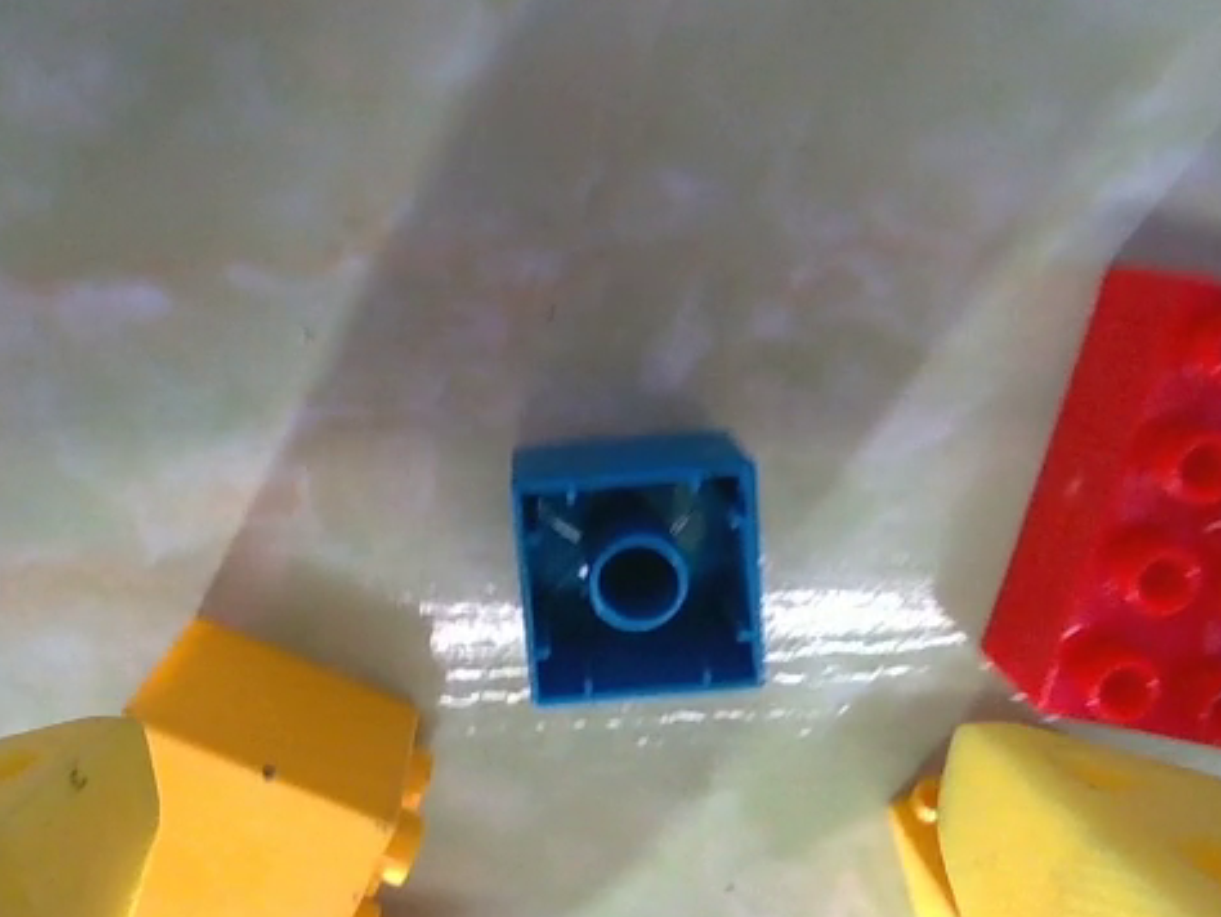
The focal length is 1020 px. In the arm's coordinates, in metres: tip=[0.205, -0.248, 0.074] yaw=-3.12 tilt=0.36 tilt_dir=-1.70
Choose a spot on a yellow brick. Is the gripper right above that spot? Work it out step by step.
Yellow brick: at (276, 807)
Where the gripper would land: (529, 559)
Offset right in the image ≈ -0.034 m
Offset up in the image ≈ -0.029 m
Image right, in the arm's axes = (cos(yaw), sin(yaw)) = (cos(-3.12), sin(-3.12)) = (-1.000, -0.022)
Image up, in the arm's axes = (-sin(yaw), cos(yaw)) = (0.022, -1.000)
Move = offset right × image right + offset up × image up = -0.034 × (-1.000, -0.022) + (-0.029) × (0.022, -1.000) = (0.033, 0.030) m
New position = tip + move = (0.205, -0.248) + (0.033, 0.030) = (0.238, -0.218) m
Distance to move = √(0.033² + 0.030²) = 0.045 m
Lined up (within 0.02 m)? 0.045 ≥ 0.02, so no
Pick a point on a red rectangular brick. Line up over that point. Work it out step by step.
Red rectangular brick: at (1191, 549)
Where the gripper would land: (529, 559)
Offset right in the image ≈ 0.091 m
Offset up in the image ≈ 0.001 m
Image right, in the arm's axes = (cos(yaw), sin(yaw)) = (cos(-3.12), sin(-3.12)) = (-1.000, -0.022)
Image up, in the arm's axes = (-sin(yaw), cos(yaw)) = (0.022, -1.000)
Move = offset right × image right + offset up × image up = 0.091 × (-1.000, -0.022) + 0.001 × (0.022, -1.000) = (-0.091, -0.003) m
New position = tip + move = (0.205, -0.248) + (-0.091, -0.003) = (0.114, -0.251) m
Distance to move = √((-0.091)² + (-0.003)²) = 0.091 m
Lined up already (within 0.02 m)? 0.091 ≥ 0.02, so no
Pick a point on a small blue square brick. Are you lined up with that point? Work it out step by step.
Small blue square brick: at (637, 601)
Where the gripper would land: (529, 559)
Offset right in the image ≈ 0.015 m
Offset up in the image ≈ -0.006 m
Image right, in the arm's axes = (cos(yaw), sin(yaw)) = (cos(-3.12), sin(-3.12)) = (-1.000, -0.022)
Image up, in the arm's axes = (-sin(yaw), cos(yaw)) = (0.022, -1.000)
Move = offset right × image right + offset up × image up = 0.015 × (-1.000, -0.022) + (-0.006) × (0.022, -1.000) = (-0.015, 0.006) m
New position = tip + move = (0.205, -0.248) + (-0.015, 0.006) = (0.190, -0.242) m
Distance to move = √((-0.015)² + 0.006²) = 0.016 m
Lined up (within 0.02 m)? 0.016 < 0.02, so yes
